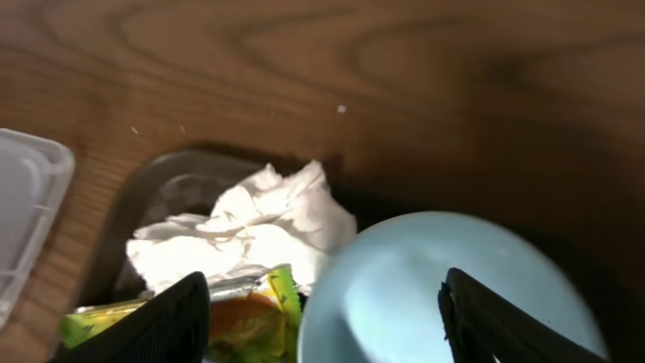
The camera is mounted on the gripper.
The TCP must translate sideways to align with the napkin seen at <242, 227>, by 4 centimeters left.
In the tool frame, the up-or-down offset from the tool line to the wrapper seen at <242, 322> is 7 centimeters down.
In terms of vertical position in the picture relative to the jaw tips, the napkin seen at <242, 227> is further up.
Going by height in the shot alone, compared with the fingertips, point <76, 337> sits lower.
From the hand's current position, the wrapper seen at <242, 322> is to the left.
